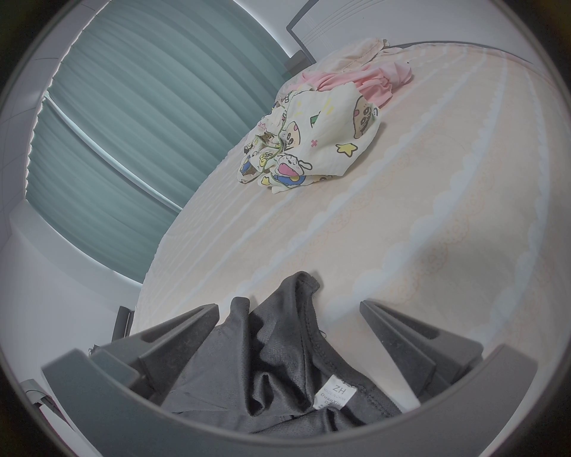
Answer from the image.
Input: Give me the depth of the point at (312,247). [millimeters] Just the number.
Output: 146
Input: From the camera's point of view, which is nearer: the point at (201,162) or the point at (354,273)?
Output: point at (354,273)
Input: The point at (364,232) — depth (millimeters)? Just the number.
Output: 120
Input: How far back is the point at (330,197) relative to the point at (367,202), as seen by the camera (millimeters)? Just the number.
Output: 33
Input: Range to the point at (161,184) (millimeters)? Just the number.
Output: 1234
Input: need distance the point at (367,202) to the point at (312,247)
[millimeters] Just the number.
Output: 67
